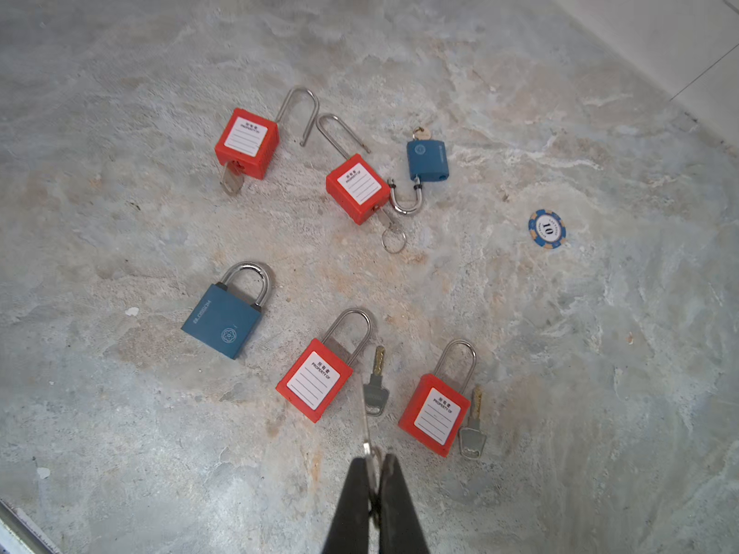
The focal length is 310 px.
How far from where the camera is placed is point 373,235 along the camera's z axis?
291 millimetres

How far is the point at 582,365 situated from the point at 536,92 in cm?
29.3

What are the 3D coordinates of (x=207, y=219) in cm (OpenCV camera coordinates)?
(-13.9, -4.5, 26.9)

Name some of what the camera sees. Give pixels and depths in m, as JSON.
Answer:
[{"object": "loose key", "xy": [376, 388], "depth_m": 0.250}]

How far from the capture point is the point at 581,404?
27.7 cm

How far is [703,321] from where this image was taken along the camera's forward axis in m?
0.326

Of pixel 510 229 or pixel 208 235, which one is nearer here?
pixel 208 235

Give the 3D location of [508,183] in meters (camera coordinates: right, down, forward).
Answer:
(0.145, -0.090, 0.335)

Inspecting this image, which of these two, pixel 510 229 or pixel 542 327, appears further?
pixel 510 229

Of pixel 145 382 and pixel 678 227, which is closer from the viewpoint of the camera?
pixel 145 382

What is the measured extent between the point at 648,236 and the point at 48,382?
56.0 centimetres

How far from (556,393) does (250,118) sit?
0.356 meters

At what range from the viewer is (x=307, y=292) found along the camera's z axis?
265mm

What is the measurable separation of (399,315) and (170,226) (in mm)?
207

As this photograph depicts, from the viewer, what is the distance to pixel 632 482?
265mm

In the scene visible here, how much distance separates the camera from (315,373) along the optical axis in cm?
22.8

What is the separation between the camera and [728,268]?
0.353 meters

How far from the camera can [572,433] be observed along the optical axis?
0.268m
